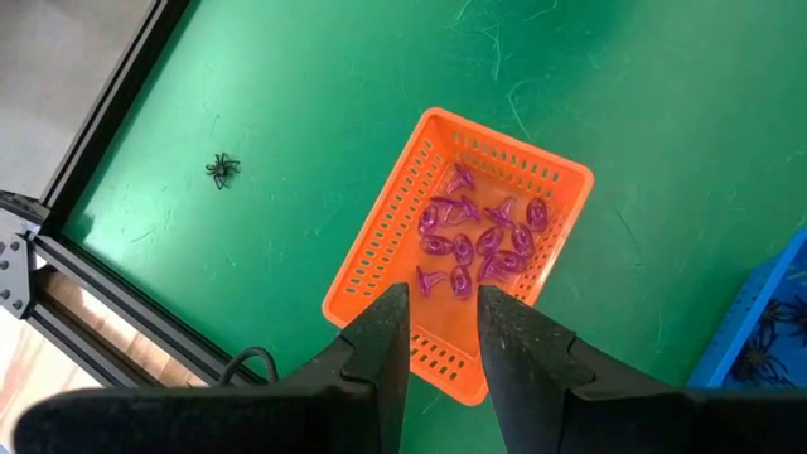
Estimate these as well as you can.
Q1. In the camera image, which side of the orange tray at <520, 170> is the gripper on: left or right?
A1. left

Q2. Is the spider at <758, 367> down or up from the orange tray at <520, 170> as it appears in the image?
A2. down

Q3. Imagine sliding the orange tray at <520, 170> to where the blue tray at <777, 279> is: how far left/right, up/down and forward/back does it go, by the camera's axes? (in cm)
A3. right: 11.0 cm, down: 6.4 cm, back: 6.7 cm

